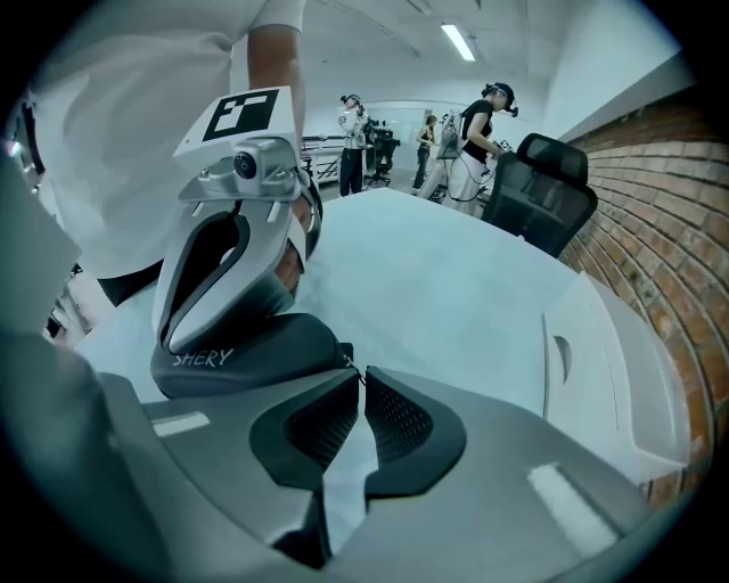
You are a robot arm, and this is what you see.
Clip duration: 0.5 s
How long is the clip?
The clip is 0.5 s long.
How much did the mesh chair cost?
I can't tell the chair's price from a photo.
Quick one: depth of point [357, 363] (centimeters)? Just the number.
14.4
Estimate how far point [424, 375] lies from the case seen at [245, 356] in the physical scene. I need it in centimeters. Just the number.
13.7
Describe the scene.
A fisheye view shows a gripper's jaws over a pale table, with a person in a white top close by at another gripper-like device carrying a camera and a black-and-white marker. Several people stand in the background, some wearing headgear. A mesh-backed chair and a brick wall are on the right.
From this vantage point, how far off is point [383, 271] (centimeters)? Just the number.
23.3
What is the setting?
An indoor workspace or lab
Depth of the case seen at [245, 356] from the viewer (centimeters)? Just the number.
8.3
